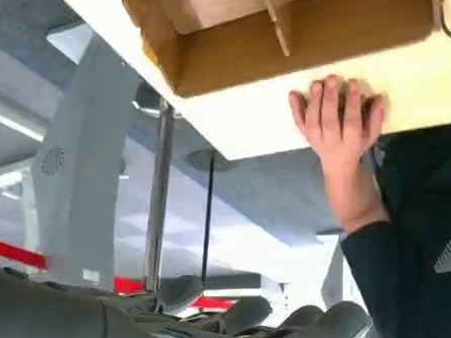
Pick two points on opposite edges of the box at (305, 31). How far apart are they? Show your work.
True size ≈ 20.2 cm
Edges: (141, 31), (431, 31)
Size in the image = 431 - 141 = 290 px
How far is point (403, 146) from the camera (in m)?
0.941
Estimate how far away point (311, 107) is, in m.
0.583
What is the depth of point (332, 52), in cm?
30.0
